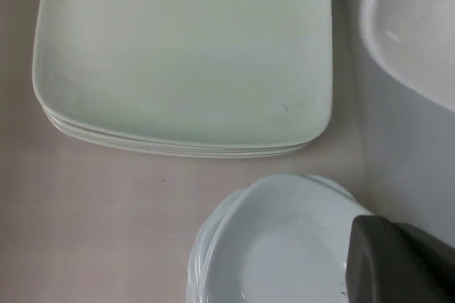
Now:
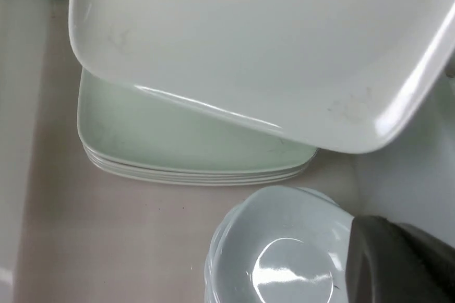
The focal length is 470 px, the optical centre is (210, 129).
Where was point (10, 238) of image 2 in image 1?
out of view
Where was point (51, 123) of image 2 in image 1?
[0, 69]
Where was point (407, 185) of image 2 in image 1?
[434, 173]
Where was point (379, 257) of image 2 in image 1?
on the gripper
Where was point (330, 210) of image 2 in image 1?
[344, 205]
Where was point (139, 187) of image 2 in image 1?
[109, 154]
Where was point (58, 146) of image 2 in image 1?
[9, 99]
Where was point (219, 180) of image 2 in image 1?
[208, 153]
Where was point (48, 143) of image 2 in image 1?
out of view
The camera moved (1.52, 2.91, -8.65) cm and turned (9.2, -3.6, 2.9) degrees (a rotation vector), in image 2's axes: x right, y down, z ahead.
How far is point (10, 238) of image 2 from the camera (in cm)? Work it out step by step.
Match in image 1: out of view, so can't triangulate
Estimated depth ≈ 42.7 cm
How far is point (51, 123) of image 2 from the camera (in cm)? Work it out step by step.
Match in image 1: (0, 69)
Lens distortion: small
Without the rotation = (0, 69) rotated by (-9.2, 3.6, -2.9) degrees = (35, 155)
Parallax in y = 155 - 123 = 32 px
Pixels from centre = 155 - 129 = 26 px
Depth = (focal length × move down - pixels from centre × move ahead) / parallax = (470 × 2.91 - 26 × (-8.65)) / 32 = (1367.7 - (-224.9)) / 32 = 1592.6 / 32 = 49.8 cm
